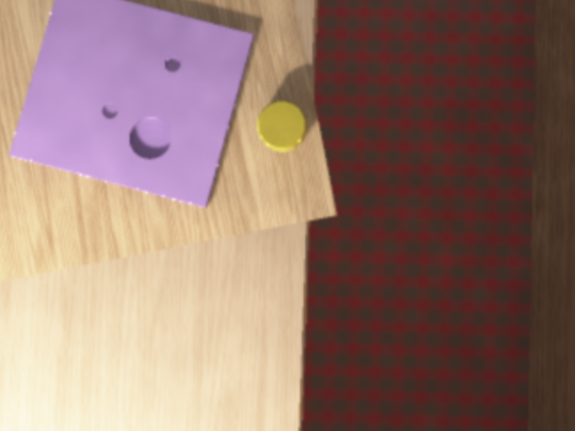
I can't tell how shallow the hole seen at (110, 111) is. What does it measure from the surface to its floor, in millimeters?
4 millimeters.

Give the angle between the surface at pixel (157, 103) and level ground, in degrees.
0 deg.

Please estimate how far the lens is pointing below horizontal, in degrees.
86 deg.

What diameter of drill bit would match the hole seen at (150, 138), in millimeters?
36 millimeters.

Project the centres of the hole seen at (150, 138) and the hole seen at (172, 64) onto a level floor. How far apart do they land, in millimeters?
67 millimeters.

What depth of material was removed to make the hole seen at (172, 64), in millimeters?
6 millimeters.

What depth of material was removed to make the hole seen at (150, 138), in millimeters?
7 millimeters.

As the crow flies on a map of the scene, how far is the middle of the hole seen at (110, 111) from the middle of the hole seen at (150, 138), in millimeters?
42 millimeters.

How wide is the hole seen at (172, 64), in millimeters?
14 millimeters.

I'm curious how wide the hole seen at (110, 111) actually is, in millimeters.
14 millimeters.

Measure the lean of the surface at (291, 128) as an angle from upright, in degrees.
89 deg.

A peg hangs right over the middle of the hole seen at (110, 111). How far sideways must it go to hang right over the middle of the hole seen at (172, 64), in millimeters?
67 millimeters.

